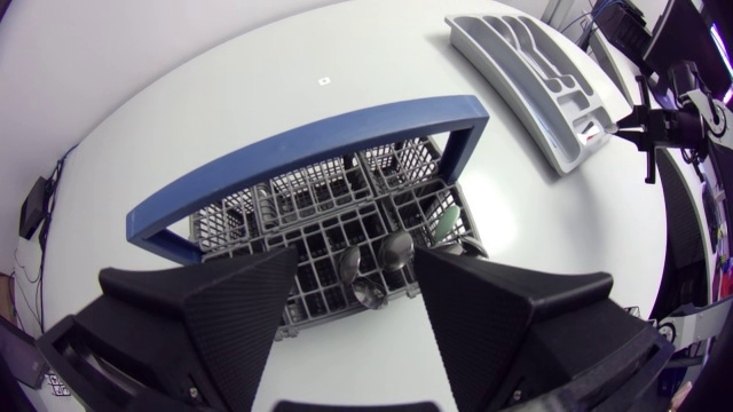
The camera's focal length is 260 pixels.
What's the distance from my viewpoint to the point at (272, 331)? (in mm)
Roughly 80 mm from the viewpoint.
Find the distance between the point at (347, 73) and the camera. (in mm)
Approximately 411 mm.
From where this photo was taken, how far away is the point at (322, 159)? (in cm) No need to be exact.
I'd say 10 cm.
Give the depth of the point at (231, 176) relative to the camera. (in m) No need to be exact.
Looks like 0.10 m.
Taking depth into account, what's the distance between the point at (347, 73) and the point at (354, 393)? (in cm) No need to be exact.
It's about 47 cm.
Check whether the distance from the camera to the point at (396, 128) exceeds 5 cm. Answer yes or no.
yes
